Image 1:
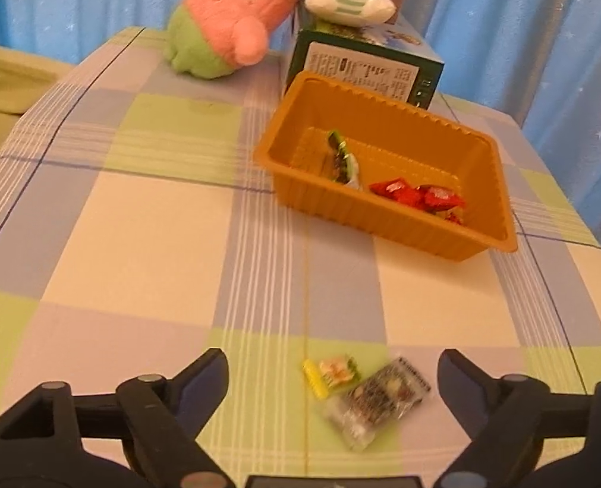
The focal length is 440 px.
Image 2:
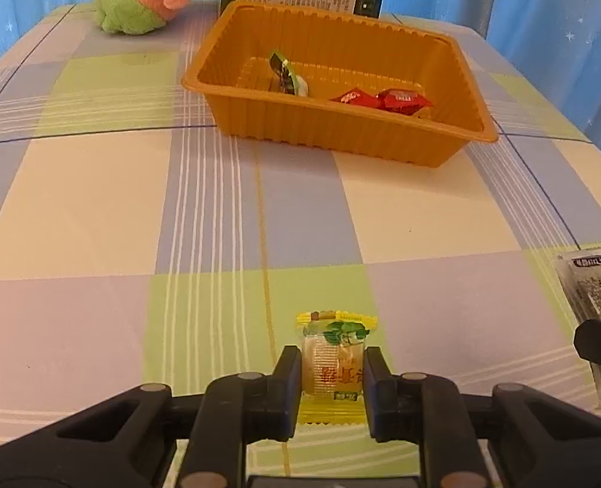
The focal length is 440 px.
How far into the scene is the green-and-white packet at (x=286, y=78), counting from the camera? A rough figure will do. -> About 426 mm.
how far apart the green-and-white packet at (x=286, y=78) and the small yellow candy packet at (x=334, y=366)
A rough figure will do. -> About 349 mm.
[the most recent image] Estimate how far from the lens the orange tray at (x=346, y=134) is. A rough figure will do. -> About 380 mm.
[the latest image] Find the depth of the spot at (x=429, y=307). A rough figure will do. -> About 299 mm.
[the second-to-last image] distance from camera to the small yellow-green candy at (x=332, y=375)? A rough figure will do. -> About 322 mm.
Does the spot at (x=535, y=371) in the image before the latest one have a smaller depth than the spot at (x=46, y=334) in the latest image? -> No.
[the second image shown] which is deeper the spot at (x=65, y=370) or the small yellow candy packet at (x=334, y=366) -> The spot at (x=65, y=370).
